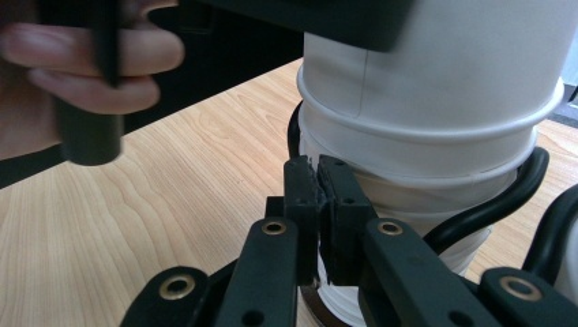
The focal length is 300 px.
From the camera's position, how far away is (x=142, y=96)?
0.119 m

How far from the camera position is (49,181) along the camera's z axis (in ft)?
1.066

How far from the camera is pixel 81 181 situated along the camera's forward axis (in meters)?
0.319

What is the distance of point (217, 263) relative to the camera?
228 millimetres

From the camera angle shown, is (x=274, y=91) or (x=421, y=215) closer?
(x=421, y=215)

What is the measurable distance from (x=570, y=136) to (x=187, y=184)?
38.0 cm

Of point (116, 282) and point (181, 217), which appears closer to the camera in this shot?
point (116, 282)

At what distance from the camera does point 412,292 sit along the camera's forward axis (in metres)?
0.049

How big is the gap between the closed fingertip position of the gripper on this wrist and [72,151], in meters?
0.103

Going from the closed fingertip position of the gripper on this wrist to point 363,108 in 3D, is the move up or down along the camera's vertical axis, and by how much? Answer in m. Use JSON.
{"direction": "up", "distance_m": 0.021}

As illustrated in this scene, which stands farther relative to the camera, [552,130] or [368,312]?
[552,130]

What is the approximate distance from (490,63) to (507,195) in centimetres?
3.5

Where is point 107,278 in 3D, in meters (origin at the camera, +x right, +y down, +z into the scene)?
(-0.141, 0.090, 0.229)

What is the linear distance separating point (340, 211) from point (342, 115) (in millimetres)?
28

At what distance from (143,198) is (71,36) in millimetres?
218

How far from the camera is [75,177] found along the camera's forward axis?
32.5cm

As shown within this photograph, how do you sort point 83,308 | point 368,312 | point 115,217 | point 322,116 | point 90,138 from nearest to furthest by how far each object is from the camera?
point 368,312 < point 322,116 < point 90,138 < point 83,308 < point 115,217

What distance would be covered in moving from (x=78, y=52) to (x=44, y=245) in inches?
9.61

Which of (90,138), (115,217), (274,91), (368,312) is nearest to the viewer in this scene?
(368,312)

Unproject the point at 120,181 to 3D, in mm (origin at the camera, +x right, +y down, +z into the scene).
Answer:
(-177, 20, 311)

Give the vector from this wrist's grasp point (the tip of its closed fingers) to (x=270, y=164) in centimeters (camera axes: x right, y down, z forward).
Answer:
(-2.7, -0.5, 19.2)

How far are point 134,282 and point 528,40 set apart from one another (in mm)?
261

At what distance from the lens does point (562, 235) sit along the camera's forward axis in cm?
7.8

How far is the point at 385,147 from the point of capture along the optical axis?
0.079 m

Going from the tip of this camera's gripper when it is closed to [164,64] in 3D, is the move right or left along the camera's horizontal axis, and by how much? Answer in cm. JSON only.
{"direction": "left", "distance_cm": 5.9}

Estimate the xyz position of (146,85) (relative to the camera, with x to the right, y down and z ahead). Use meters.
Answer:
(-0.057, -0.031, 0.119)

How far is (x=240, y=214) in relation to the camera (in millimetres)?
261
